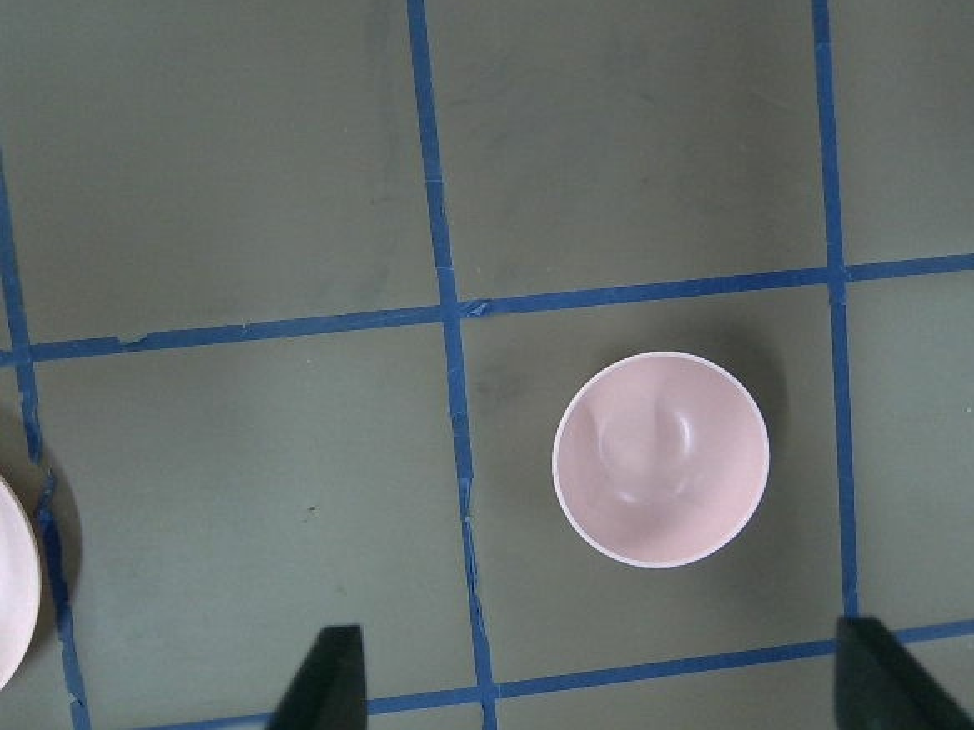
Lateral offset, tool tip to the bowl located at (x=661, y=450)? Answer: right: 60 mm
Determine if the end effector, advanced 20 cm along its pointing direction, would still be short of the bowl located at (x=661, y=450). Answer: yes
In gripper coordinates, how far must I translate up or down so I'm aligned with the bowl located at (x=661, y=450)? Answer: down: 28 mm
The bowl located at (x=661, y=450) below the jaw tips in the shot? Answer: no
